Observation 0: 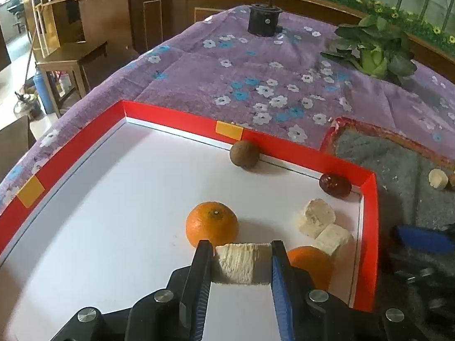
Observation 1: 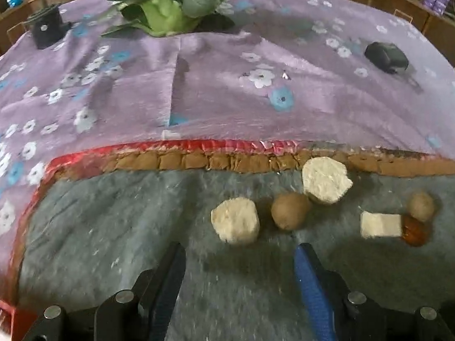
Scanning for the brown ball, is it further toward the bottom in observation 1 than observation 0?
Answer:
Yes.
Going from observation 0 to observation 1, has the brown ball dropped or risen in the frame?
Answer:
Dropped.
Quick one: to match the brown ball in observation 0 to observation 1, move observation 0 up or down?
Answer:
Down.
